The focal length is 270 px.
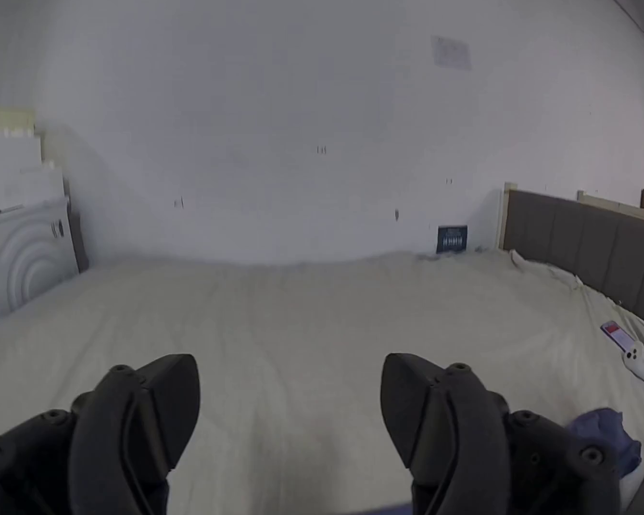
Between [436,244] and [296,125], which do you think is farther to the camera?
[436,244]

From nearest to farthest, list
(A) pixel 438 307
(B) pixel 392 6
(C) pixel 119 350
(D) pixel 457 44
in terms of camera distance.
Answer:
(C) pixel 119 350, (A) pixel 438 307, (B) pixel 392 6, (D) pixel 457 44

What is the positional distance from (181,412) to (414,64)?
1377mm

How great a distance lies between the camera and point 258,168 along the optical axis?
3.511 ft

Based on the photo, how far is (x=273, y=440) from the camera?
0.350 m

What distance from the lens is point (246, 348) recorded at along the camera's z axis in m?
0.560

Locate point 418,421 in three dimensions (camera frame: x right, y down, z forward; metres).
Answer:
(0.035, 0.057, 0.081)

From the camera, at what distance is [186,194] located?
3.504 ft

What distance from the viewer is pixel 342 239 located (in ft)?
3.930

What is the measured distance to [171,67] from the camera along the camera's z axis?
0.875 m

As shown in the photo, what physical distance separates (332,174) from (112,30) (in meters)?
1.365

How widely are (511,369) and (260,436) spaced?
0.502 m

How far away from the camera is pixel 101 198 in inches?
40.11

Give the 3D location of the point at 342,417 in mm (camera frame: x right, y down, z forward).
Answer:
(39, 262, 401)

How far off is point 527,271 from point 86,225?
2.032 meters

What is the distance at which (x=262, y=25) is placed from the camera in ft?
2.834

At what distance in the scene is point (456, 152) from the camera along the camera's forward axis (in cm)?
113.1

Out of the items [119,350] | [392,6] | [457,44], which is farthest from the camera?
[457,44]

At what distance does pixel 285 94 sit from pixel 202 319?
0.916m

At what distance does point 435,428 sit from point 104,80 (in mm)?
1595

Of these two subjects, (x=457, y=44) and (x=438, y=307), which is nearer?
(x=438, y=307)

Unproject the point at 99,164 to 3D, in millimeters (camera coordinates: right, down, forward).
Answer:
(-1069, -440, 965)

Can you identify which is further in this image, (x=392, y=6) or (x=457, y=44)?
(x=457, y=44)
